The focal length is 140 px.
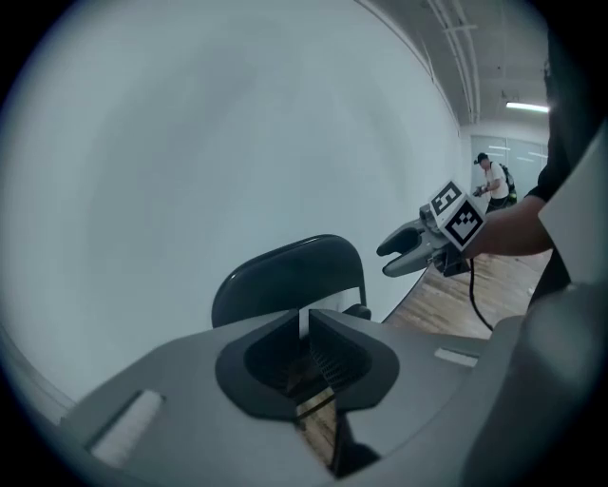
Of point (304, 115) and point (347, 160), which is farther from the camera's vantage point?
point (347, 160)

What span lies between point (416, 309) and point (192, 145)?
1591mm

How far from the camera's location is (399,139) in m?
0.471

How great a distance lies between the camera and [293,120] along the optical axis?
0.869ft

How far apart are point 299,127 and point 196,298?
443 millimetres

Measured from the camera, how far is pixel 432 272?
129.9cm

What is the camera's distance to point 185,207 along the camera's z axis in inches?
8.42

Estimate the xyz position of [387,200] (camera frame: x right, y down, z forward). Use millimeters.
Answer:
(344, -164, 516)

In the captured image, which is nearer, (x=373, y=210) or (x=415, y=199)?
(x=373, y=210)

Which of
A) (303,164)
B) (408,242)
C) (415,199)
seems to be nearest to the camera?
(408,242)

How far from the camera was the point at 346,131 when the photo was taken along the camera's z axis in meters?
0.338

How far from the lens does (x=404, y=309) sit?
39.23 inches

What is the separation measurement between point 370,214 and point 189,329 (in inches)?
25.28

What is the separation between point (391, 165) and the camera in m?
0.482

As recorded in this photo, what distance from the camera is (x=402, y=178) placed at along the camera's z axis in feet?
1.786

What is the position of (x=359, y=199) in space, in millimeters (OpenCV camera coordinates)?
(186, -134, 433)

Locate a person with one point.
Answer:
(491, 180)

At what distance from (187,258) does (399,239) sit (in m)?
0.425
